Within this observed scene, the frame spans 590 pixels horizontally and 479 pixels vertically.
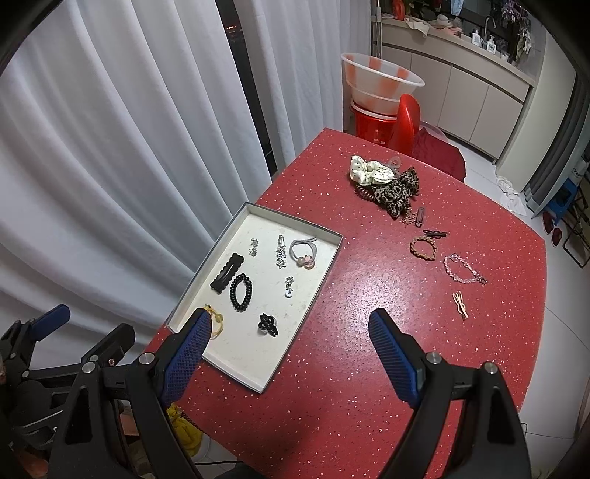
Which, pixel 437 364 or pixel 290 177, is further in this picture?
pixel 290 177

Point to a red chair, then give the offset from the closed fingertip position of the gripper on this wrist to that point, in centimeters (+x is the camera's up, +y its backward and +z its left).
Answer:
[407, 118], offset (54.2, -53.1, -44.7)

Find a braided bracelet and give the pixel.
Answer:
[423,248]

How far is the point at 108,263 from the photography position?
1.418 ft

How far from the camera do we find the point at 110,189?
349 millimetres

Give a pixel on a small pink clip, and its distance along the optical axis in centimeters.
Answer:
(420, 217), 41.1 centimeters

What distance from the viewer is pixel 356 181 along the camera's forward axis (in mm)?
453

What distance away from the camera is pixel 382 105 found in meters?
0.903

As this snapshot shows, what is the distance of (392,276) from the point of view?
0.368 m

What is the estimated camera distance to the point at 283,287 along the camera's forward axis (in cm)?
38.6

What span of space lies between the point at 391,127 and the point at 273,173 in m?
0.770

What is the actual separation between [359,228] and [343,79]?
101.3 centimetres

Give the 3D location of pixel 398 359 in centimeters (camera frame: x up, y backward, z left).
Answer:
(-4.6, -8.1, -4.7)

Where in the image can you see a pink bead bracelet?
(462, 268)

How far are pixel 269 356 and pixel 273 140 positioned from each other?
69.5 centimetres

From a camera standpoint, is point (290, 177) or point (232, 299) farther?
point (290, 177)

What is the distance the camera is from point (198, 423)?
0.287 m

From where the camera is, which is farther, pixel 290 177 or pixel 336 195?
pixel 290 177

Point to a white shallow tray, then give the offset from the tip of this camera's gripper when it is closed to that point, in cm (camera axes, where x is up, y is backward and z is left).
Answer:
(316,272), offset (0.0, -26.1, -4.7)

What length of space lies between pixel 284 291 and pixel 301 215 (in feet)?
0.524

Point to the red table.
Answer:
(368,349)

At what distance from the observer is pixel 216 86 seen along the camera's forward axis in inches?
15.84

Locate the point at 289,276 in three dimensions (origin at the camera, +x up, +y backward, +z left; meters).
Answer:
(-0.043, -0.393, -0.001)
